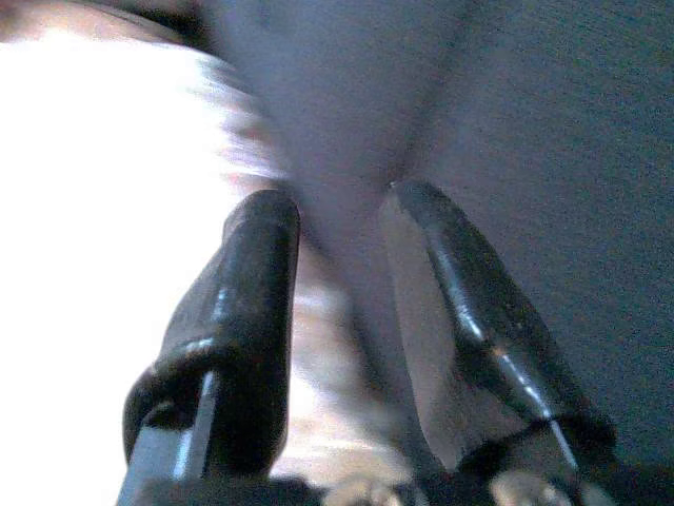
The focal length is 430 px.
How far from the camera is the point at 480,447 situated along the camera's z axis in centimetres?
6.0

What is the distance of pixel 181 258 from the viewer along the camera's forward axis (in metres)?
0.25

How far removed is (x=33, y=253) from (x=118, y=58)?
0.25 meters

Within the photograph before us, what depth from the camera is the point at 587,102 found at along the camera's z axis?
0.460 ft

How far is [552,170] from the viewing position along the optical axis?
154mm

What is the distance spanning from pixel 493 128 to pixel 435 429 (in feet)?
0.47

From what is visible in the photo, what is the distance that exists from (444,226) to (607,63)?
4.21 inches

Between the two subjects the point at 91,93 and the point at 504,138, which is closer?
the point at 504,138

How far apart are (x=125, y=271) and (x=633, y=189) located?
228 millimetres

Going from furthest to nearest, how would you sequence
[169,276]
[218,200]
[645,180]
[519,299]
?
1. [218,200]
2. [169,276]
3. [645,180]
4. [519,299]

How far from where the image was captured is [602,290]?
14.3cm

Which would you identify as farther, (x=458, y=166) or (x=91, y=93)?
(x=91, y=93)

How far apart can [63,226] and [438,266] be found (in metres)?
0.23

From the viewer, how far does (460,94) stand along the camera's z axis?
18.9cm

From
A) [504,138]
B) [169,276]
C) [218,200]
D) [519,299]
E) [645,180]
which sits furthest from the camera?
[218,200]

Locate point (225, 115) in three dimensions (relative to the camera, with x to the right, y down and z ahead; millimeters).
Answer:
(-98, -118, 371)

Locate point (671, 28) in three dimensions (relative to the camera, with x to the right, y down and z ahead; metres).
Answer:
(0.094, -0.062, 0.119)

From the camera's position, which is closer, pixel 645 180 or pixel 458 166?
pixel 645 180

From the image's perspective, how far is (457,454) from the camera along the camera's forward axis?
64mm

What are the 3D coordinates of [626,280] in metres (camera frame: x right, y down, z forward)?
(0.094, 0.010, 0.137)

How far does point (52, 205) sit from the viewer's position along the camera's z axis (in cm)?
23.7

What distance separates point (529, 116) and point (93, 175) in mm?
248

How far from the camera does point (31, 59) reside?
0.36m
